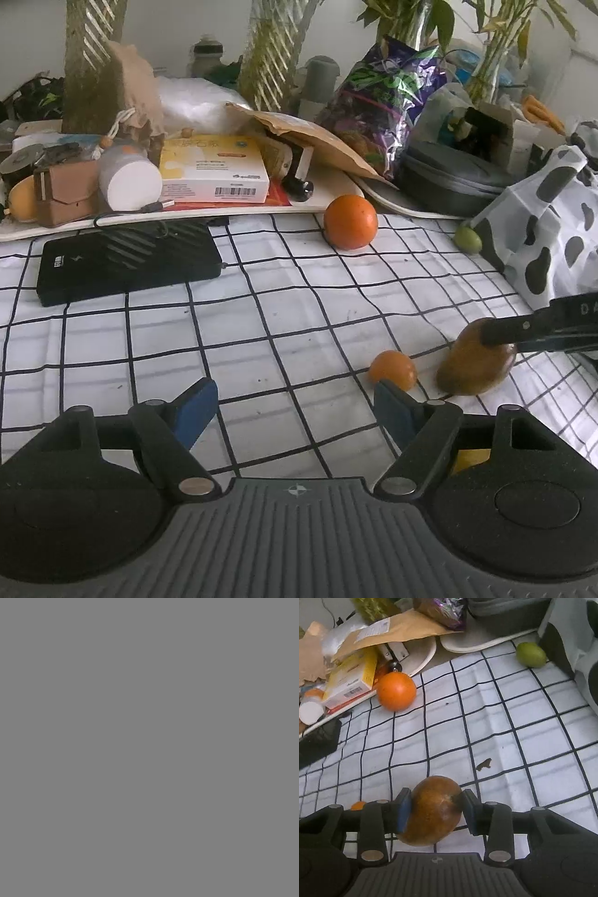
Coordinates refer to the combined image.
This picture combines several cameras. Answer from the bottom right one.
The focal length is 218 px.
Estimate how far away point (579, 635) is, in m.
0.170
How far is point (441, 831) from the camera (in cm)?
12.4
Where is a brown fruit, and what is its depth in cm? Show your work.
Location: (432, 811)
Edges: (411, 805), (459, 821)
Size in the image = √((459 - 411)² + (821 - 805)²) = 51 px
Physical size ≈ 3.1 cm
Distance = focal length · physical size / size in the image = 218 · 3.1 / 51 = 13.3 cm
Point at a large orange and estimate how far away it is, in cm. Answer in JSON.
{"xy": [396, 691], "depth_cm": 25.8}
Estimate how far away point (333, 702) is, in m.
0.360
